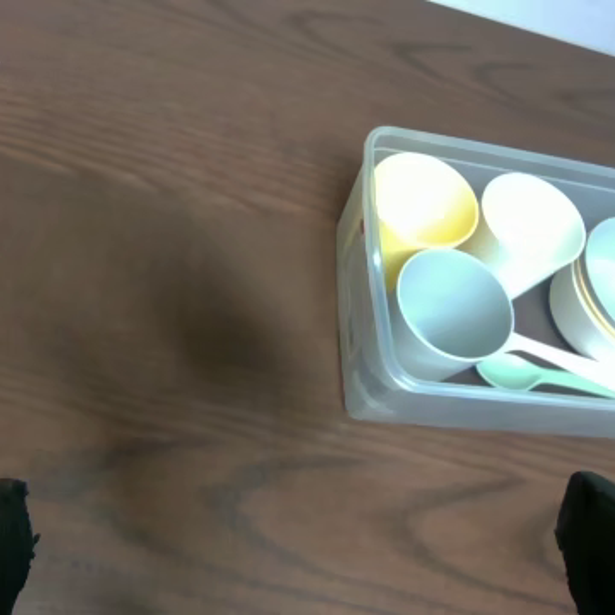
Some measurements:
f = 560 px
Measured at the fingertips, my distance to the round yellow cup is thirty-four centimetres.
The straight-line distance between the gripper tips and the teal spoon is thirty-six centimetres.
